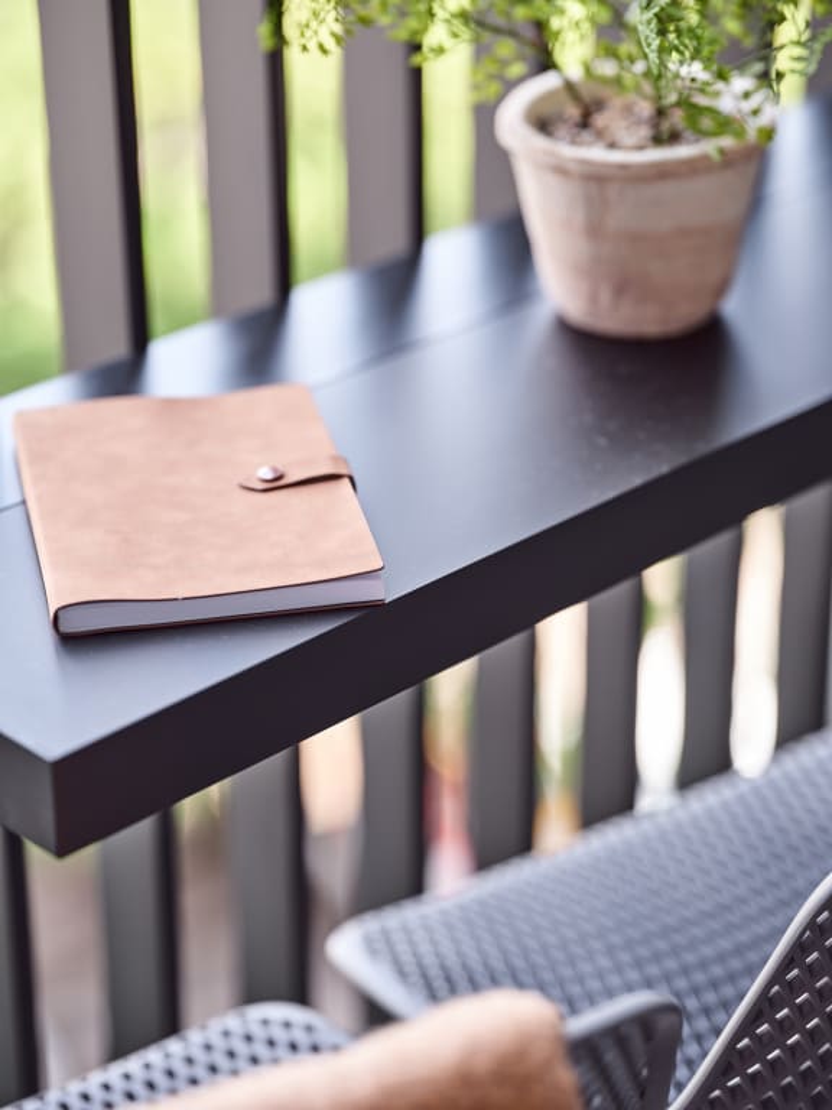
Calculate the distance from the terracotta plant pot at [626, 220] to the tan leather notebook at [191, 509]. -> 0.29 metres
I'd like the distance from the camera to the terracotta plant pot at [626, 220]. -> 1.46 metres
Could you work out the distance between point [78, 12] and point [380, 152]? -> 0.25 metres
What's the distance to the tan leather notebook from the camera position? -> 1.33 metres
distance from camera to point [370, 396]? -> 1.47 metres
How far does the camera sit from point [243, 687]? -> 1.25 metres
